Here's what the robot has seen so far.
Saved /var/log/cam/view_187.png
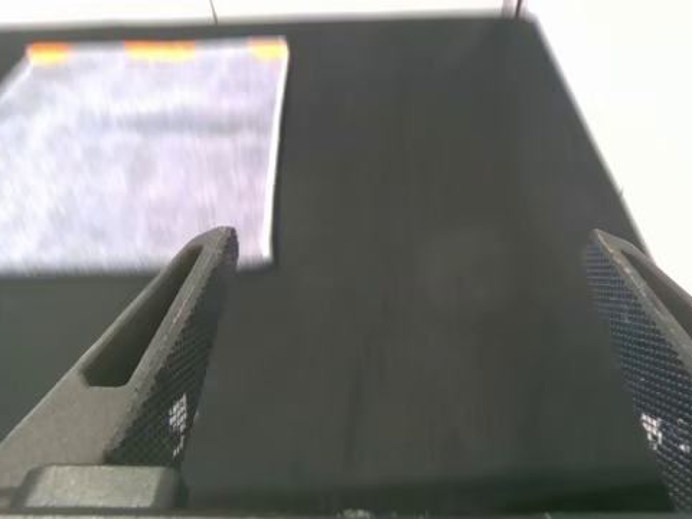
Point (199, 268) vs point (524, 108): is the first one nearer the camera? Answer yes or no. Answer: Yes
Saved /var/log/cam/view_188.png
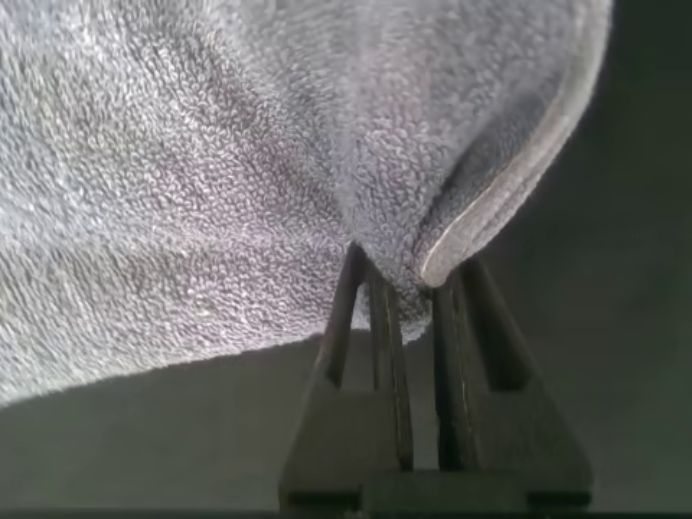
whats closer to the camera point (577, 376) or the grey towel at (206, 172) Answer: The grey towel at (206, 172)
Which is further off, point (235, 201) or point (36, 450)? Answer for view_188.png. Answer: Point (36, 450)
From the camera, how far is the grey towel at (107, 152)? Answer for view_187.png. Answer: 18.9 in
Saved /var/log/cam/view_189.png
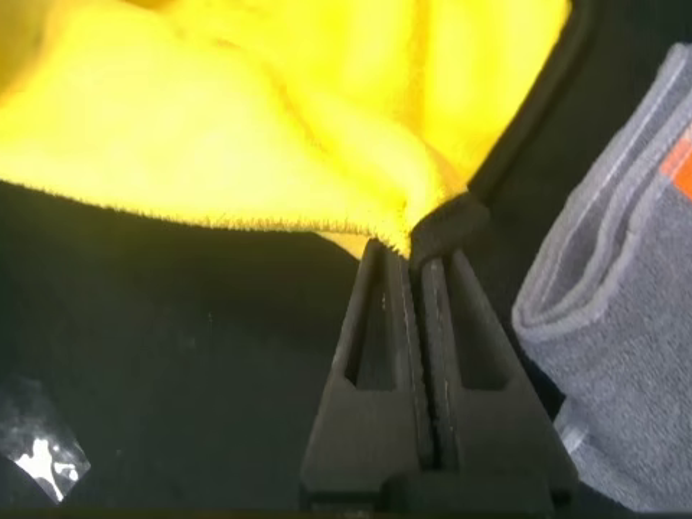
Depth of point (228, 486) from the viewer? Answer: 8.0 in
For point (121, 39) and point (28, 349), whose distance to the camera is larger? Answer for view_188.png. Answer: Point (28, 349)
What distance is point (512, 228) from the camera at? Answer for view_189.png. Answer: 8.0 in
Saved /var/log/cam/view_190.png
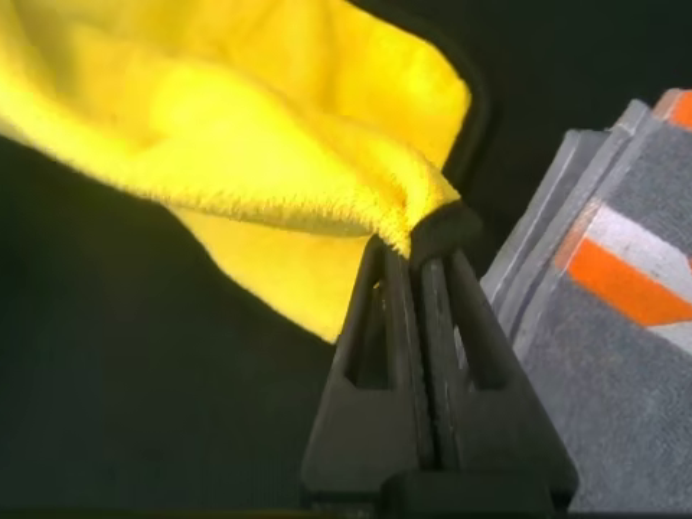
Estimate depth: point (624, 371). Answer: 6.0 in
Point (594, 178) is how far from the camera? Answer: 7.2 in
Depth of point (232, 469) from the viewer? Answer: 8.0 in
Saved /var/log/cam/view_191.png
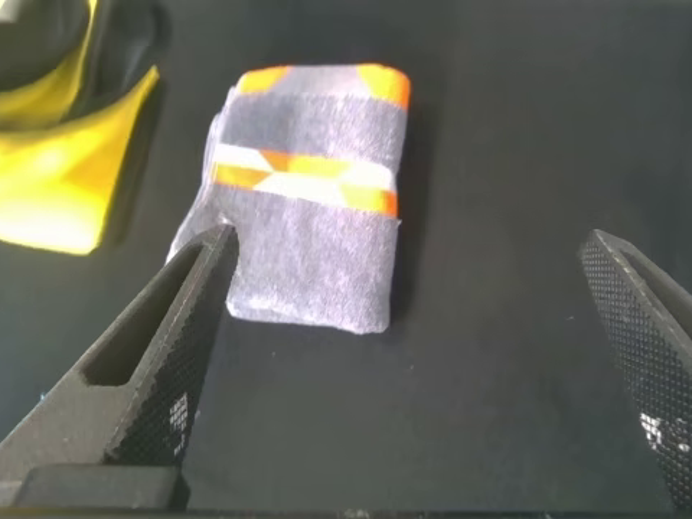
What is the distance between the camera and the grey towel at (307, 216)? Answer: 13.9 in
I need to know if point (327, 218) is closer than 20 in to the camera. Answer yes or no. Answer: Yes
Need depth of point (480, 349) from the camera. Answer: 13.5 in
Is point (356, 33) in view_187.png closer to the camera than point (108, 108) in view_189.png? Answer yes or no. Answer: No
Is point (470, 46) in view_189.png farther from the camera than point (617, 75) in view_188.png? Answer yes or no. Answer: Yes
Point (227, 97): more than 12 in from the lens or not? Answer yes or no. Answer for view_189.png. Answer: No
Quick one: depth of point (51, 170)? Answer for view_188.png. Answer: 4.9 in
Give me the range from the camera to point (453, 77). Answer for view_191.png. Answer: 14.5 in
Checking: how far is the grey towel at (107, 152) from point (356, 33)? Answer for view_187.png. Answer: 13.5 in
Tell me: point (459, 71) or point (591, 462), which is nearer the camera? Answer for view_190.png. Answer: Point (591, 462)
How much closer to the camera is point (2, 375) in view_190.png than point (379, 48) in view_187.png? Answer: 14.3 in
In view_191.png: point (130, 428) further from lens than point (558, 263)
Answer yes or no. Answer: No
